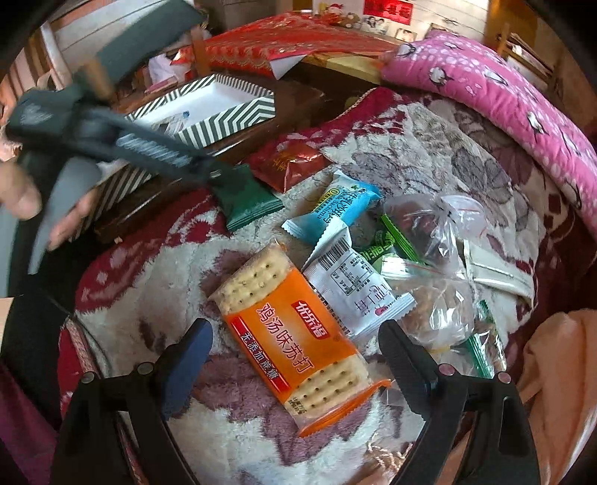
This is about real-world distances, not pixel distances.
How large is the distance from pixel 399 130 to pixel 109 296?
0.422m

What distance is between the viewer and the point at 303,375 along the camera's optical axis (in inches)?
4.77

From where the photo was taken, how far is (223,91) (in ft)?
1.057

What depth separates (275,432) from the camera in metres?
0.125

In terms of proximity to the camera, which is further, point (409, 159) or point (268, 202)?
point (409, 159)

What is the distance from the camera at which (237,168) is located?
0.242 meters

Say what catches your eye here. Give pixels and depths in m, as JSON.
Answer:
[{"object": "orange cracker pack", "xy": [295, 336], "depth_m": 0.126}, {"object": "blanket", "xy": [168, 284], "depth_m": 0.177}, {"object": "white sachet", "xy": [355, 287], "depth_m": 0.133}]

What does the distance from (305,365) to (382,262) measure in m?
0.081

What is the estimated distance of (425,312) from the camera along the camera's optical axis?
0.400 ft

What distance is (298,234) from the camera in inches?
7.11

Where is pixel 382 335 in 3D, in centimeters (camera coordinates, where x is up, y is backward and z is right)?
(-3.8, -10.2, 4.3)

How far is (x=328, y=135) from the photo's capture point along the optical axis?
264mm

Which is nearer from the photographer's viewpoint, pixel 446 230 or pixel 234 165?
pixel 446 230

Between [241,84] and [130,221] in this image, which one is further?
[241,84]

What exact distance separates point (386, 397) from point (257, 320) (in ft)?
0.365

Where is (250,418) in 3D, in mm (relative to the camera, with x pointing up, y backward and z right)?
(-111, -128, -30)

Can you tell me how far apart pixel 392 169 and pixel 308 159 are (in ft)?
0.338

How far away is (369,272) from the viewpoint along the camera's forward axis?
130 mm
